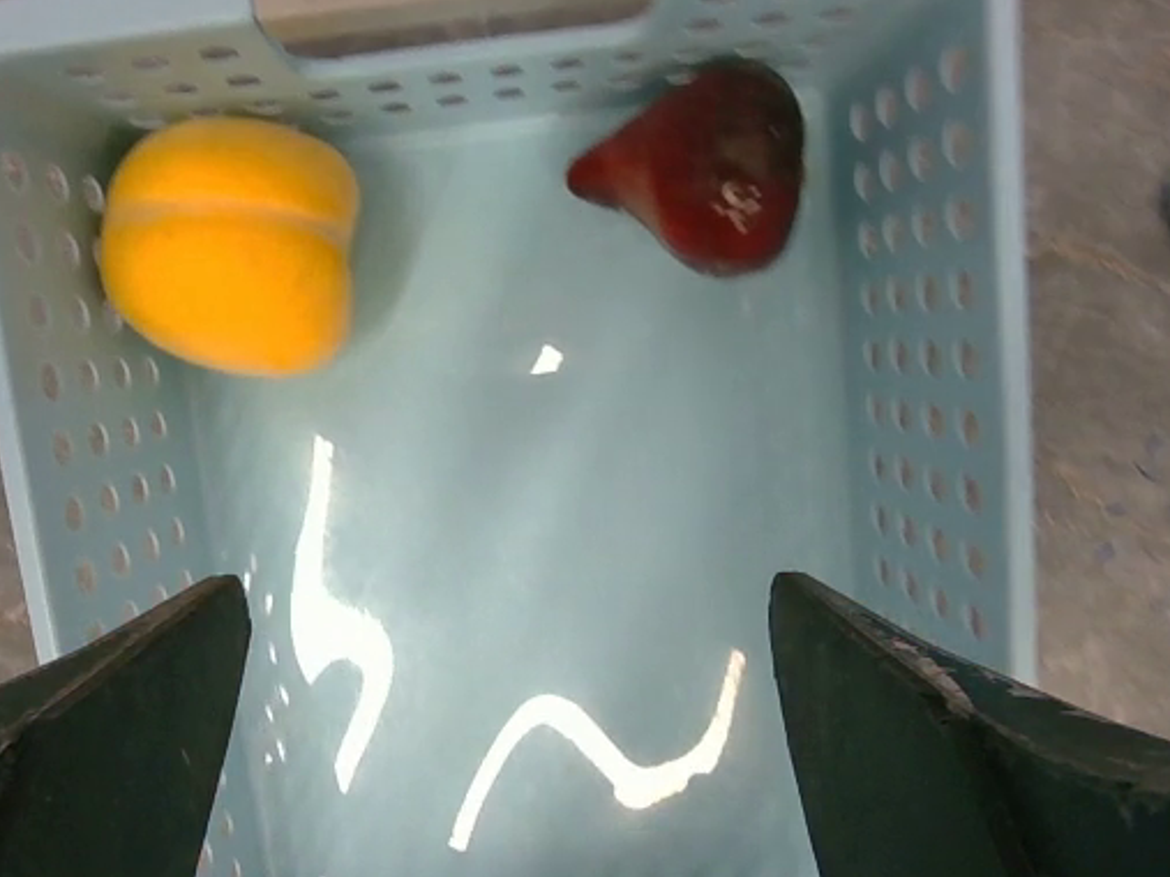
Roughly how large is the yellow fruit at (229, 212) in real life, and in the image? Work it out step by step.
Real span ≈ 5.8 cm
Edges: (217, 368), (237, 118)
Apparent span = √((237 - 217)² + (368 - 118)²) = 251 px
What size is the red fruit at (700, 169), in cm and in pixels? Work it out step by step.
Real span ≈ 4.5 cm
Edges: (659, 236), (764, 68)
Apparent span = √((764 - 659)² + (236 - 68)²) = 198 px
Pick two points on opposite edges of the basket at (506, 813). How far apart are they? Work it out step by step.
Real span ≈ 20.6 cm
Edges: (11, 501), (1028, 470)
Apparent span = √((1028 - 11)² + (501 - 470)²) = 1017 px
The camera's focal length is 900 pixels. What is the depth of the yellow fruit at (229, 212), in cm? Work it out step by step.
Distance from the camera = focal length · real span / apparent span = 900 · 5.8 / 251 = 20.8 cm
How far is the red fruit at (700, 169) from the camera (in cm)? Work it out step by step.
Distance from the camera = focal length · real span / apparent span = 900 · 4.5 / 198 = 20.5 cm
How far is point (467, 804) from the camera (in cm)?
28.0
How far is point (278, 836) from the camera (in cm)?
28.3
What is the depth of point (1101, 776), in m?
0.068
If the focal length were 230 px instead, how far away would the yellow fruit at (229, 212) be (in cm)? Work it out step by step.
Distance from the camera = focal length · real span / apparent span = 230 · 5.8 / 251 = 5.3 cm
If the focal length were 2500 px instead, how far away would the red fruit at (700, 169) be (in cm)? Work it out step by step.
Distance from the camera = focal length · real span / apparent span = 2500 · 4.5 / 198 = 56.8 cm
